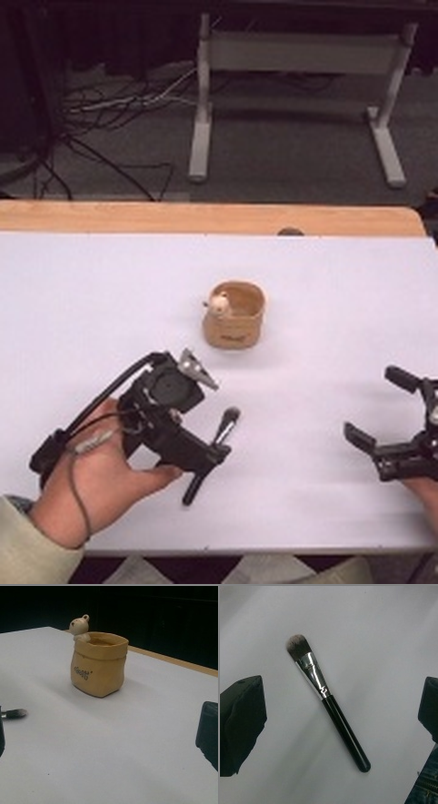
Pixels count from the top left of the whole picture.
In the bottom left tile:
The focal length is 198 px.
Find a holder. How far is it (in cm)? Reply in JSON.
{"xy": [98, 663], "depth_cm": 26.6}
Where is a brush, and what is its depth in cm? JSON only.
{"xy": [12, 714], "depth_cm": 24.2}
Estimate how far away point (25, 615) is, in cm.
102.7
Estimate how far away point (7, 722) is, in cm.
23.7
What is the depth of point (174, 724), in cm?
24.5
